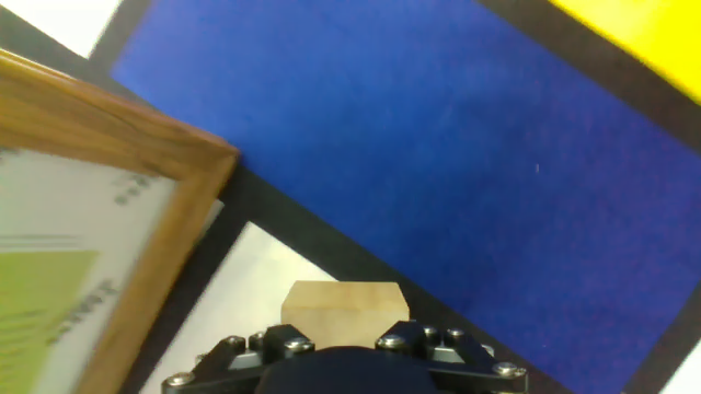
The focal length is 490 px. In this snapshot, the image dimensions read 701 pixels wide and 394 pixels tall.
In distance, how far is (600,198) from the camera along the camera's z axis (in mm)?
300

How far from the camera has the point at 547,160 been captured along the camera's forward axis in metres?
0.300

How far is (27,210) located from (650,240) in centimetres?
32.6

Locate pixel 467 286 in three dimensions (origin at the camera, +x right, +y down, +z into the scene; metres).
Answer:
(0.070, 0.058, 0.305)

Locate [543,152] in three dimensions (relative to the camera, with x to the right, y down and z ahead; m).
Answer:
(0.115, -0.024, 0.300)

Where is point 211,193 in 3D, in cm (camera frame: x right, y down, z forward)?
(-8.5, 0.0, 29.8)

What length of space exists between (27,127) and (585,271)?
294mm

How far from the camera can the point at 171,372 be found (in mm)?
315

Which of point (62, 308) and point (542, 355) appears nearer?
point (62, 308)

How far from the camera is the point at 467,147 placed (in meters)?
0.301

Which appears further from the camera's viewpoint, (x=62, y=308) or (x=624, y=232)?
(x=624, y=232)

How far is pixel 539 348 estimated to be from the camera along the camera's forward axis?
0.304 meters

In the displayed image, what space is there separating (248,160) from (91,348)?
140 mm

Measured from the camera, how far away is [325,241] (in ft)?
1.007

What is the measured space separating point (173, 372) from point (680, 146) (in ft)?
1.117

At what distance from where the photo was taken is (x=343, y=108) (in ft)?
0.994

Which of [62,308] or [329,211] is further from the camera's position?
[329,211]

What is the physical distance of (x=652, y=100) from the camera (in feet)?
0.971

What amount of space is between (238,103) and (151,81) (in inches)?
2.17

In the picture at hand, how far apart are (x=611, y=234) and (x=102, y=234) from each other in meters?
0.285

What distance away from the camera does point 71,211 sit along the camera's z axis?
22.1cm
